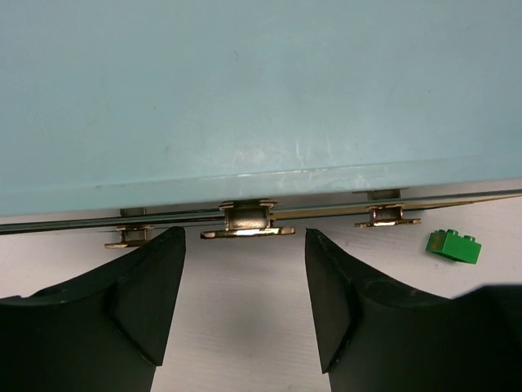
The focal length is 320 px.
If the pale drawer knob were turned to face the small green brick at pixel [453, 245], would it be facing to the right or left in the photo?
right
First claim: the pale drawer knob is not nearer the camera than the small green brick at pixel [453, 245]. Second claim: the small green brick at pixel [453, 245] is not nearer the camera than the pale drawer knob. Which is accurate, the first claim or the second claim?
the second claim
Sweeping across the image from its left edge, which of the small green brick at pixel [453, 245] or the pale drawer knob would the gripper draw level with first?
the pale drawer knob
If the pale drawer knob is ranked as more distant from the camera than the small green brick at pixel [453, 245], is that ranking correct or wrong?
wrong
